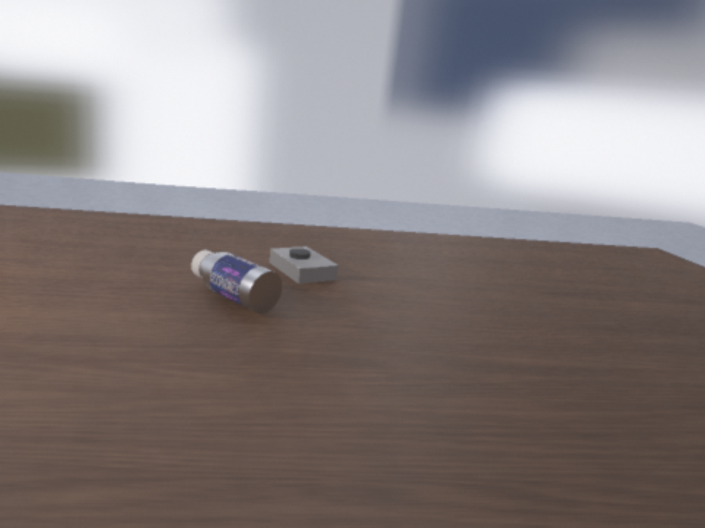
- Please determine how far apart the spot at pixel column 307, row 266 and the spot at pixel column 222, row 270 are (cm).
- About 12.2 cm
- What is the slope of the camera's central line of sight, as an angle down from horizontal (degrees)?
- About 17°
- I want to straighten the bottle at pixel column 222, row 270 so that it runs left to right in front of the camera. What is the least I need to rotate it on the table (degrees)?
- About 40°
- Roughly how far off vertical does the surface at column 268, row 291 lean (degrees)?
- About 0°
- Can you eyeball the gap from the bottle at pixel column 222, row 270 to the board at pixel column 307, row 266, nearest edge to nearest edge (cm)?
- About 6.8 cm
